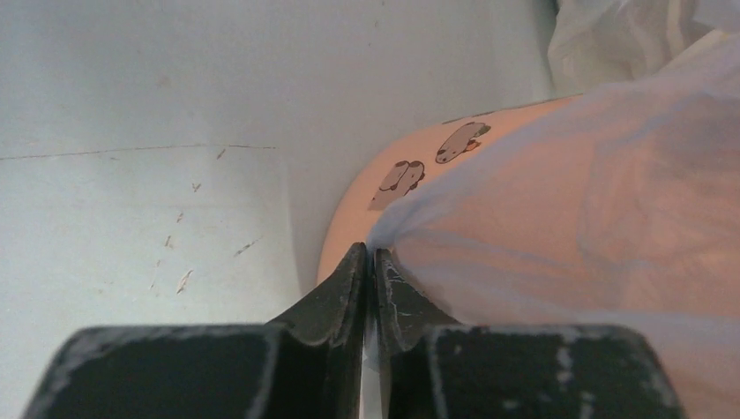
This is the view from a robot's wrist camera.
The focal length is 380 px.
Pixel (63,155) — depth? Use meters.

0.141m

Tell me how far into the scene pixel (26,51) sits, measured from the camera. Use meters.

0.133m

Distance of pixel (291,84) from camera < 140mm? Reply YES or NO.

NO

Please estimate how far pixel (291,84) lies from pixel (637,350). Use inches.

7.7in

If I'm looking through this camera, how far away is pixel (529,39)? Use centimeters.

35.9cm

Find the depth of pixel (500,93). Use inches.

13.1in

